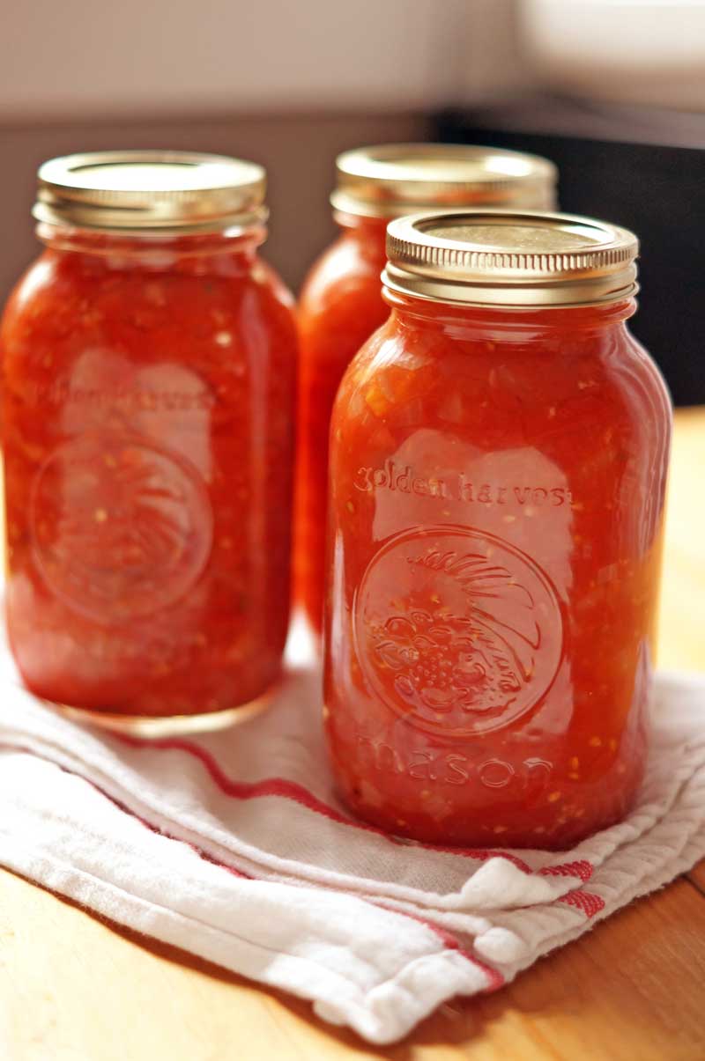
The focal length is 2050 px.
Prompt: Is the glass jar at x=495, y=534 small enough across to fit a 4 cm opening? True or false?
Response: false

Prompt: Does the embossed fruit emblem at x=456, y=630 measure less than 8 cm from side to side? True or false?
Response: true

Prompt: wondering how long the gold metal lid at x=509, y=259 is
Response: 6.9 cm

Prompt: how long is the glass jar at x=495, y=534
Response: 17.9 cm

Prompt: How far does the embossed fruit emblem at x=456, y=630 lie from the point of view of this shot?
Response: 58.3 cm

